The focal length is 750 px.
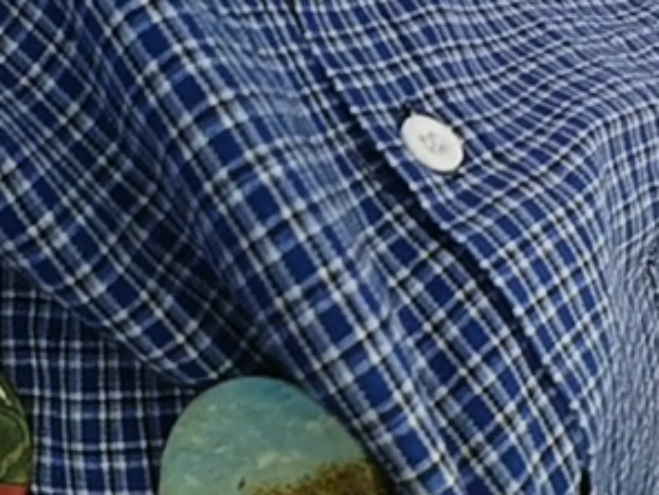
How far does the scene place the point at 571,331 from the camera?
12.3 cm

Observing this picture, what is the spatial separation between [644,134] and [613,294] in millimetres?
44

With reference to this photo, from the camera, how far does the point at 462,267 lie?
0.397ft

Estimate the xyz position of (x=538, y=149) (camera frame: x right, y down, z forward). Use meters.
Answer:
(0.041, -0.019, 0.142)

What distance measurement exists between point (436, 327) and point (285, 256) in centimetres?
3.2

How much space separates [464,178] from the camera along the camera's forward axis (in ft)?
0.43

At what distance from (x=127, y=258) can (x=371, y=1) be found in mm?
73

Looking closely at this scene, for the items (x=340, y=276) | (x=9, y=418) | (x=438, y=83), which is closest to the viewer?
(x=340, y=276)

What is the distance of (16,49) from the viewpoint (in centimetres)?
10.5

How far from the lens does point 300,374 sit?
0.331 ft

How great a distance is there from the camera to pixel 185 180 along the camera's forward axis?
0.10 meters

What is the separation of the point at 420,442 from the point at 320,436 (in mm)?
14

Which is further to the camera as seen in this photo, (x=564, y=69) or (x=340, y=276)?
(x=564, y=69)

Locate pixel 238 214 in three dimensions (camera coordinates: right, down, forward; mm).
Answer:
(-12, -4, 98)

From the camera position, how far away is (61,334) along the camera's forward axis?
5.04 inches

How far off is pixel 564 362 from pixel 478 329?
0.02 m

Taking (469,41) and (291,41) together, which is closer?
(291,41)

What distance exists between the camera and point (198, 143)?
3.82 inches

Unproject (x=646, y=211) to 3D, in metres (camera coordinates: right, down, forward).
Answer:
(0.074, -0.007, 0.163)

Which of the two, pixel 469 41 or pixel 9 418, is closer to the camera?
pixel 9 418

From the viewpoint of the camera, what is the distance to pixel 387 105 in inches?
5.26

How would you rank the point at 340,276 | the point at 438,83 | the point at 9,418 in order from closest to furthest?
the point at 340,276, the point at 9,418, the point at 438,83
